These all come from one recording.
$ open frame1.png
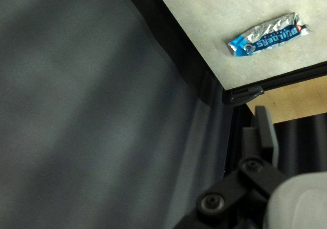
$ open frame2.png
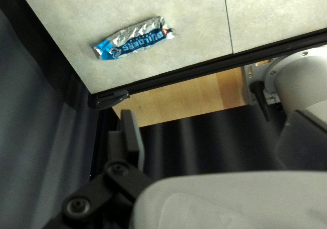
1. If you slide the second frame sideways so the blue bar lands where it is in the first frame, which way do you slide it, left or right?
right
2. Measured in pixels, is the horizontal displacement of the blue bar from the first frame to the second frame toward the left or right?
left
